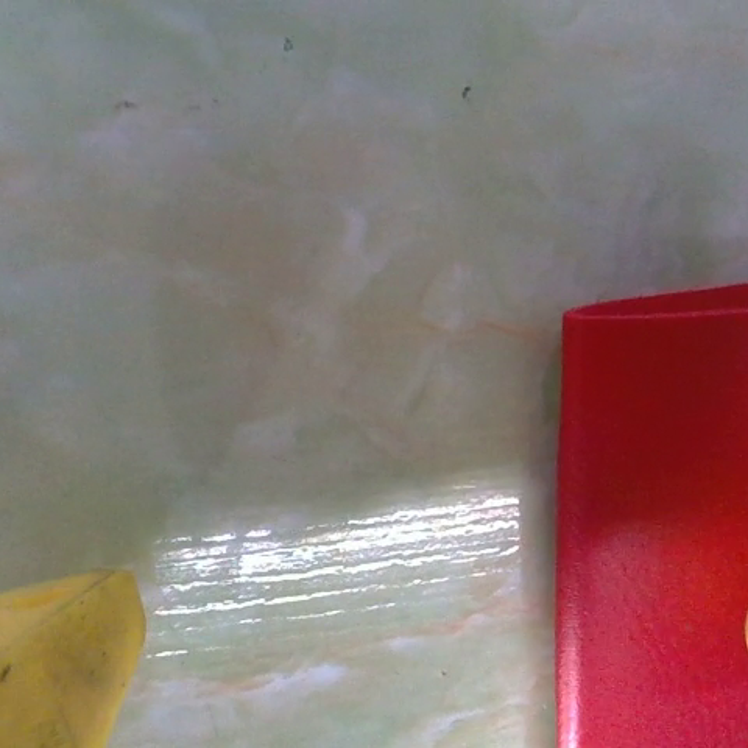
Q1. How far does the red wallet at pixel x=736, y=427 sit to either side of the jaws?
A1. From here, 55 millimetres to the right.

Q2. Approach-axis distance from fingertips to the red wallet at pixel x=736, y=427, please.
A2. It's 27 millimetres.

Q3. Using the camera on my hand, how far up or down is the red wallet at pixel x=736, y=427 from where I point?
A3. I'd say 8 millimetres up.

